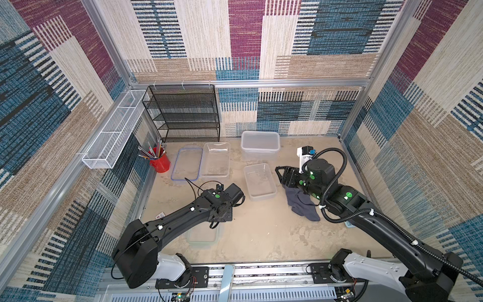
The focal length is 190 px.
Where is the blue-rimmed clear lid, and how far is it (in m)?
(187, 164), 1.114 m
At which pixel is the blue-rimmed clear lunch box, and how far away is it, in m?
(215, 158), 1.134 m
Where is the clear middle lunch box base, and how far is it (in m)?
(261, 184), 1.013 m
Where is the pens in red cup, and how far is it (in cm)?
(160, 149), 103.2 cm
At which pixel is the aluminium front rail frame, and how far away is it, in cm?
(269, 281), 74.2 cm
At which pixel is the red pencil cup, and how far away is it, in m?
(161, 164), 1.030 m
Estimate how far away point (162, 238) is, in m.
0.436
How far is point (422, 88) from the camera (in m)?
0.695
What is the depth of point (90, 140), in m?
0.692
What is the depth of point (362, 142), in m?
1.057
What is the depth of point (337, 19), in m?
0.759
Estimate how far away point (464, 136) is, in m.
0.567
